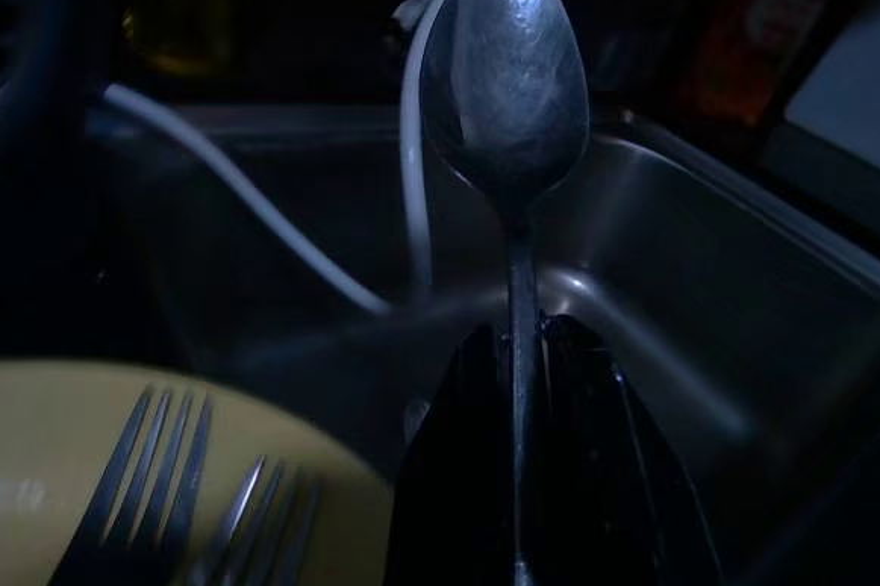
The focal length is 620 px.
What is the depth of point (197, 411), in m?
0.165
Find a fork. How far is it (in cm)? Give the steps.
Pixel: (114, 571)
Edges: (93, 493), (186, 538)
Size in the image = √((186 - 93)² + (538 - 493)²) = 103 px
Physical size ≈ 2.5 cm
Distance from the camera = focal length × physical size / size in the image = 620 × 2.5 / 103 = 15.0 cm
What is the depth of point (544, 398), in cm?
8.9
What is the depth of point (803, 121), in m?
0.753
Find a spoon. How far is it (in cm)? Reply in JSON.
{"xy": [500, 82], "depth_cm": 12.6}
